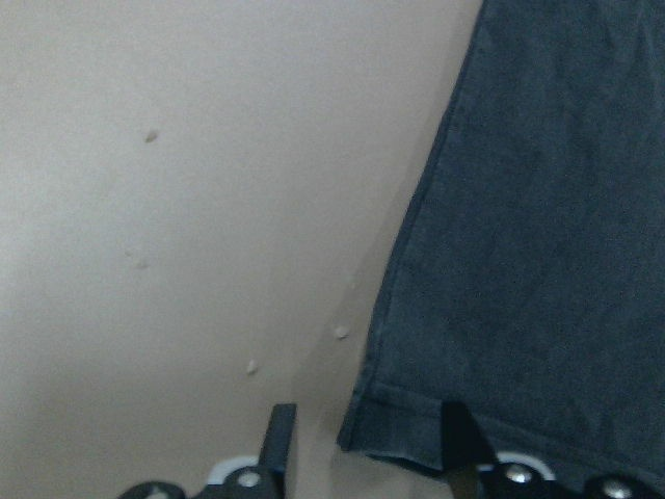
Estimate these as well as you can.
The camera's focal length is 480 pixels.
distance camera to the spot at (134,143) - 18.1 cm
d_depth(the spot at (246,42), the spot at (68,338)) - 3.1 cm
distance from camera to the spot at (340,253) - 19.0 cm
distance from camera to the spot at (77,451) - 16.0 cm
